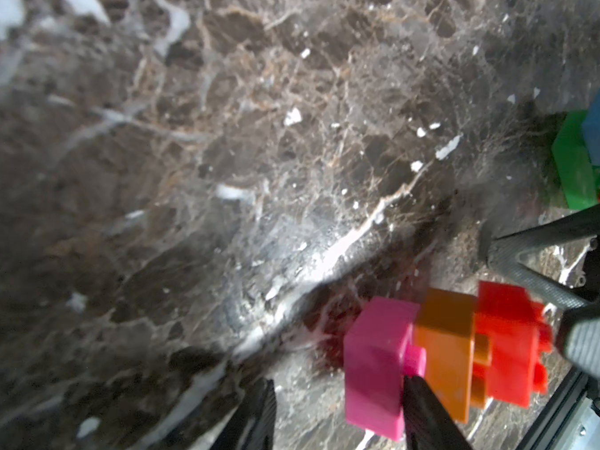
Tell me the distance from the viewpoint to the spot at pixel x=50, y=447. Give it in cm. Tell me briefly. It's 8.0 cm away.
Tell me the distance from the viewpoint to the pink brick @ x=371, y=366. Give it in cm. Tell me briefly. It's 9.3 cm away.
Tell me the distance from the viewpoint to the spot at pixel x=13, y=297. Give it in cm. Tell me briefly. It's 7.2 cm away.
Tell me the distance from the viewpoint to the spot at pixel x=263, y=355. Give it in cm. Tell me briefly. It's 10.3 cm away.
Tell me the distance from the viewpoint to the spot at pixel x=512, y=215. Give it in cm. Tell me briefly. It's 16.9 cm away.
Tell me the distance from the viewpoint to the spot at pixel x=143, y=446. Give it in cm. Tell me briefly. It's 9.0 cm away.
